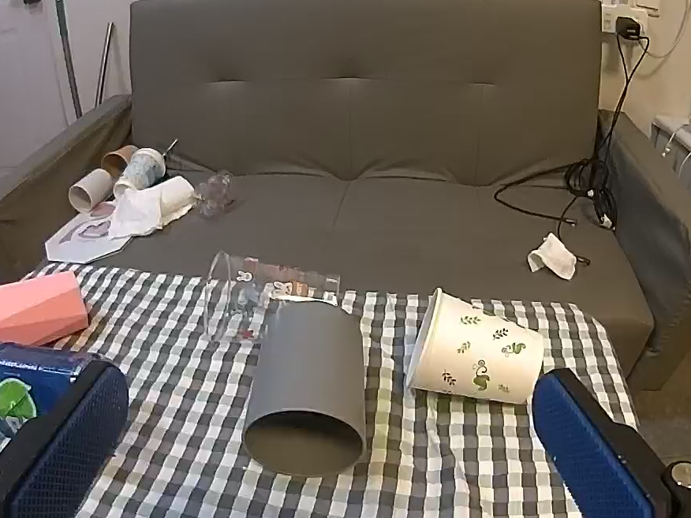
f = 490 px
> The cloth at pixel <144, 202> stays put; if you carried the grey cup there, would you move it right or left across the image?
left
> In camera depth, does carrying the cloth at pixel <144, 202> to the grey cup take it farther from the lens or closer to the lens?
closer
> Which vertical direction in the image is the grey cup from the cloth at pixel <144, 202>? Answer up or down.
down
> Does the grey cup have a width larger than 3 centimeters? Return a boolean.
true
